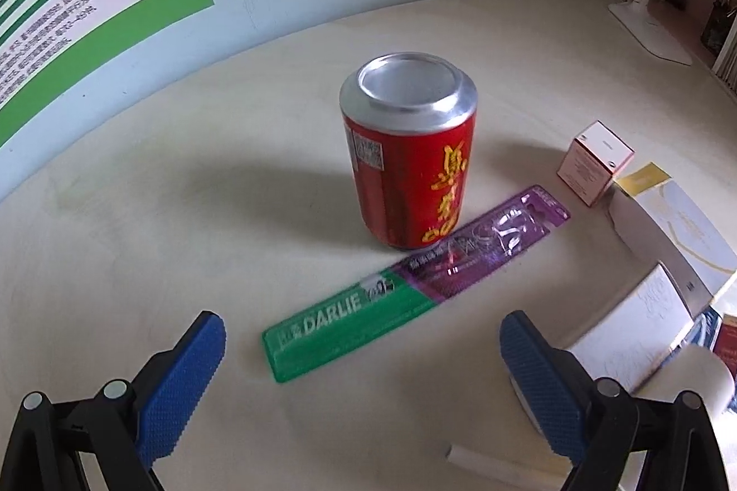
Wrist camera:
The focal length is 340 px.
the red can measured width: 6.3 centimeters.
the red can at (411, 159)–the white stick at (495, 468) distance: 17.8 centimeters.
the red can observed depth: 15.5 centimeters.
